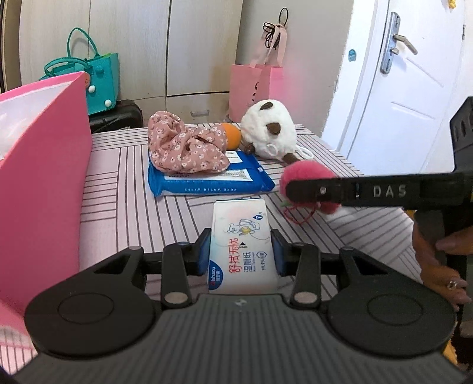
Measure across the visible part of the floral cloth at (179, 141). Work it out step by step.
Actual size: about 8.3 cm
Opposite edges: (148, 142), (227, 141)
Size in pixels = sqrt((227 - 148)^2 + (142 - 141)^2) = 79 px
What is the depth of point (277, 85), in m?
0.661
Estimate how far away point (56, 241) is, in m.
0.100
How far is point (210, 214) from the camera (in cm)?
20.4
